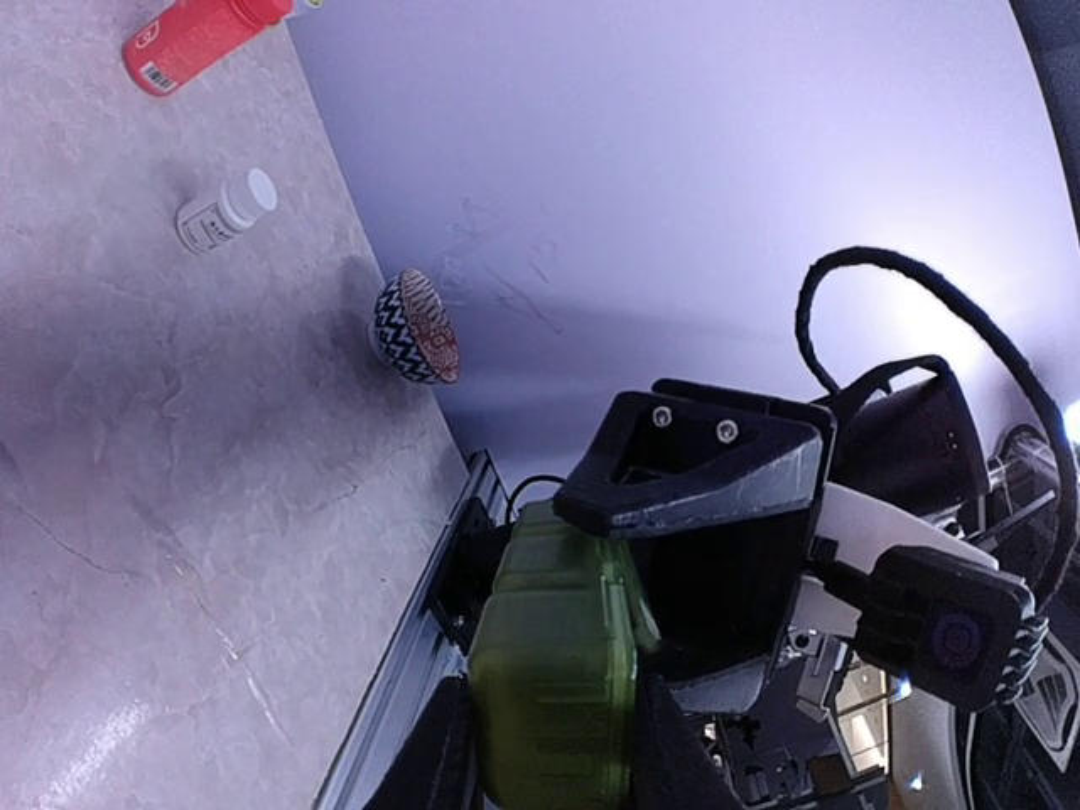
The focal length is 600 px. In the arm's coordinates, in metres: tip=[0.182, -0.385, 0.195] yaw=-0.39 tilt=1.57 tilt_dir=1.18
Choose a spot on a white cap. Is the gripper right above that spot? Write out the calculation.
White cap: at (253, 194)
Going straight down, the gripper lands at: (35, 751)
Error right in the image ≈ -0.124 m (measured in the arm's xy plane; from this camera angle, the point appears right of the landing spot)
Error up in the image ≈ 0.258 m
Image right, in the arm's axes = (cos(yaw), sin(yaw)) = (cos(-0.39), sin(-0.39)) = (0.925, -0.380)
Image up, in the arm's axes = (-sin(yaw), cos(yaw)) = (0.380, 0.925)
Move = error right × image right + error up × image up = -0.124 × (0.925, -0.380) + 0.258 × (0.380, 0.925) = (-0.017, 0.286) m
Target = tip + move = (0.182, -0.385) + (-0.017, 0.286) = (0.165, -0.099) m
Length of the move = √((-0.017)² + 0.286²) = 0.287 m
Lined up (within 0.02 m)? 0.287 ≥ 0.02, so no
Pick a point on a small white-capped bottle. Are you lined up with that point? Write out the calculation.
Small white-capped bottle: at (215, 218)
Going straight down, the gripper lands at: (35, 751)
Error right in the image ≈ -0.124 m (measured in the arm's xy plane; from this camera angle, the point appears right of the landing spot)
Error up in the image ≈ 0.254 m
Image right, in the arm's axes = (cos(yaw), sin(yaw)) = (cos(-0.39), sin(-0.39)) = (0.925, -0.380)
Image up, in the arm's axes = (-sin(yaw), cos(yaw)) = (0.380, 0.925)
Move = error right × image right + error up × image up = -0.124 × (0.925, -0.380) + 0.254 × (0.380, 0.925) = (-0.018, 0.282) m
Target = tip + move = (0.182, -0.385) + (-0.018, 0.282) = (0.164, -0.103) m
Length of the move = √((-0.018)² + 0.282²) = 0.283 m
Lined up (within 0.02 m)? 0.283 ≥ 0.02, so no
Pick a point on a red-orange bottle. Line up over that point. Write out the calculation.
Red-orange bottle: at (193, 32)
Going straight down, the gripper lands at: (35, 751)
Error right in the image ≈ -0.240 m (measured in the arm's xy plane; from this camera angle, the point appears right of the landing spot)
Error up in the image ≈ 0.276 m
Image right, in the arm's axes = (cos(yaw), sin(yaw)) = (cos(-0.39), sin(-0.39)) = (0.925, -0.380)
Image up, in the arm's axes = (-sin(yaw), cos(yaw)) = (0.380, 0.925)
Move = error right × image right + error up × image up = -0.240 × (0.925, -0.380) + 0.276 × (0.380, 0.925) = (-0.117, 0.347) m
Target = tip + move = (0.182, -0.385) + (-0.117, 0.347) = (0.065, -0.038) m
Length of the move = √((-0.117)² + 0.347²) = 0.366 m
Lined up before moving (within 0.02 m)? 0.366 ≥ 0.02, so no
